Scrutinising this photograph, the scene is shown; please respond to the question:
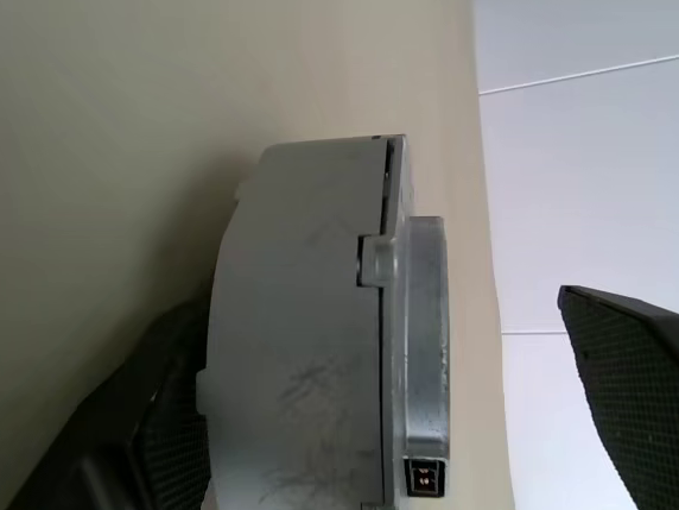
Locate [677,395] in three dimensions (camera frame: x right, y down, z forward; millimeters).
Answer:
(46, 19, 62)

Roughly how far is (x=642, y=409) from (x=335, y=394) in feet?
0.16

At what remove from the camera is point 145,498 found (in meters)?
0.06

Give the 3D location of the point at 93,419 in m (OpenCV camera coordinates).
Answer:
(-0.032, 0.021, 0.060)

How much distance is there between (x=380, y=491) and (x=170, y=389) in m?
0.03

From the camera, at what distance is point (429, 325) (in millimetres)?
81

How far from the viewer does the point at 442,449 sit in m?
0.08

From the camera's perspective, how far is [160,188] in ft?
0.29

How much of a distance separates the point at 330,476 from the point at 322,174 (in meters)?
0.05

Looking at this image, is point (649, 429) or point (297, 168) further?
point (297, 168)

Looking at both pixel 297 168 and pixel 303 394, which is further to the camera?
pixel 297 168

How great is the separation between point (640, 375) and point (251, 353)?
0.198 feet

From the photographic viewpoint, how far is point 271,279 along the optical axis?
0.07m

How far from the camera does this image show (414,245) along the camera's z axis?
8.7 cm

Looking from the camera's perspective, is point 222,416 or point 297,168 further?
point 297,168

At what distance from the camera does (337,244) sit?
7.5 cm

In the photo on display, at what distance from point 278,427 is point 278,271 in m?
0.02

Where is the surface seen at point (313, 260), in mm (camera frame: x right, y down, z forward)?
(-4, 1, 74)

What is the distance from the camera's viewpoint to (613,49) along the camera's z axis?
1.890ft

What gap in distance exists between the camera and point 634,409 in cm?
7.2

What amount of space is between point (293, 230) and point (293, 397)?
2.7 cm
